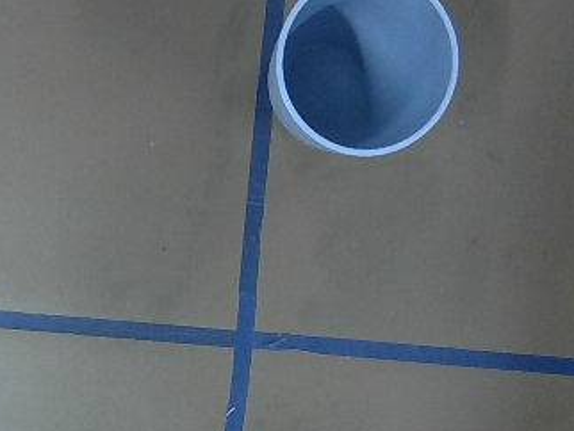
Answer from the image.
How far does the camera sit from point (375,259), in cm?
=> 47.1 cm.
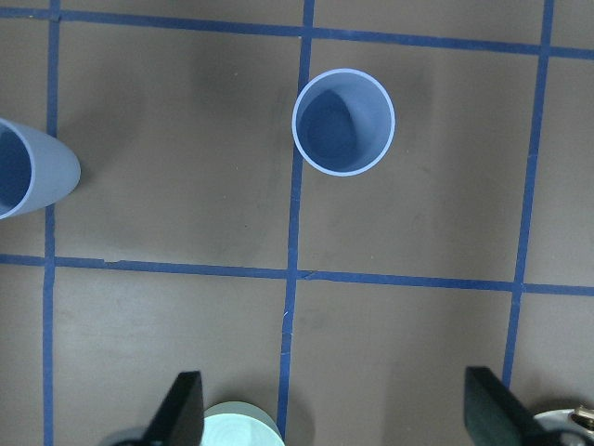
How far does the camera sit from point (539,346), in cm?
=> 45.8 cm.
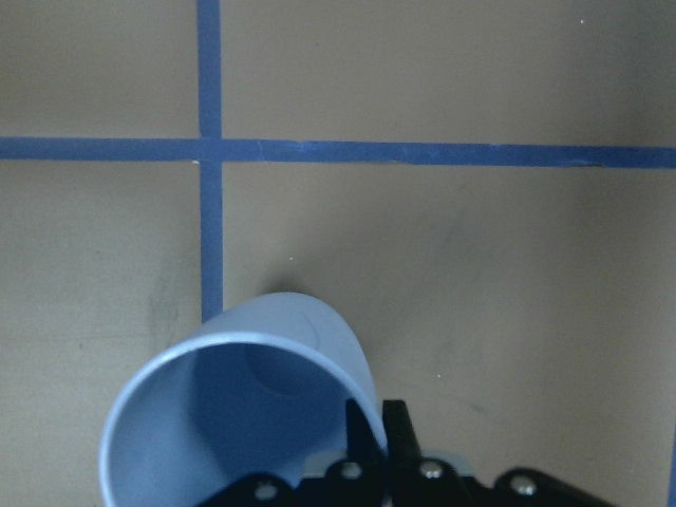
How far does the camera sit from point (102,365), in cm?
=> 23.2 cm.
